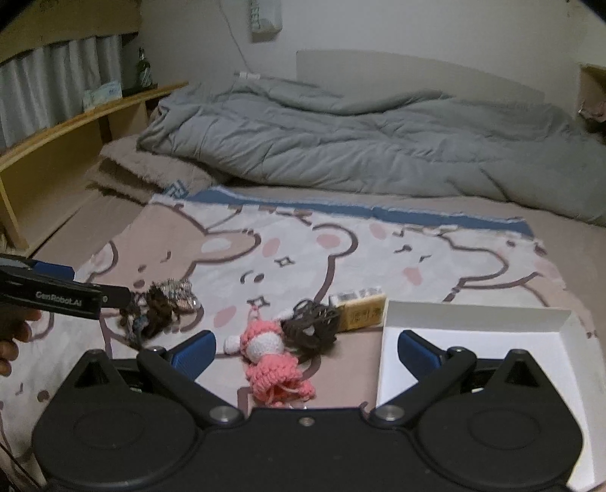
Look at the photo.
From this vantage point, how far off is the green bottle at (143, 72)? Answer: about 37.8 in
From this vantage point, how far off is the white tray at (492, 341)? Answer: about 12.7 in
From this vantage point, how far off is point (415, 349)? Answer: about 4.2 in
